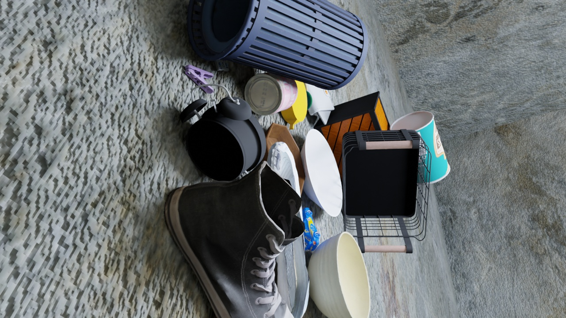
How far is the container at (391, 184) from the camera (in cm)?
83.6
